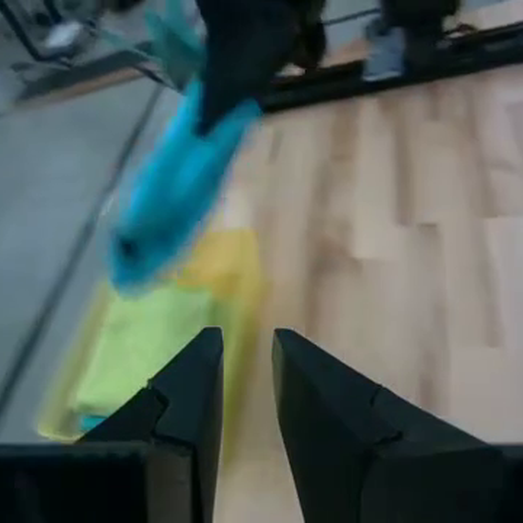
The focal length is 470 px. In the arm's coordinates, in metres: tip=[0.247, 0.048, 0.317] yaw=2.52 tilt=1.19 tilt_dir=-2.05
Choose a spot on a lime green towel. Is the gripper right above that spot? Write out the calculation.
Lime green towel: pixel (141, 342)
Where the gripper would land: below the picture
Offset right in the picture ~ -0.172 m
Offset up in the picture ~ 0.235 m
Picture right, in the arm's axes = (cos(yaw), sin(yaw)) = (cos(2.52), sin(2.52)) = (-0.813, 0.582)
Picture up, in the arm's axes = (-sin(yaw), cos(yaw)) = (-0.582, -0.813)
Move = offset right * picture right + offset up * picture up = -0.172 * (-0.813, 0.582) + 0.235 * (-0.582, -0.813) = (0.003, -0.291) m
Target = tip + move = (0.247, 0.048) + (0.003, -0.291) = (0.250, -0.243) m
Distance to move = sqrt(0.003**2 + (-0.291)**2) = 0.291 m
Lined up (within 0.02 m)? 0.291 >= 0.02, so no
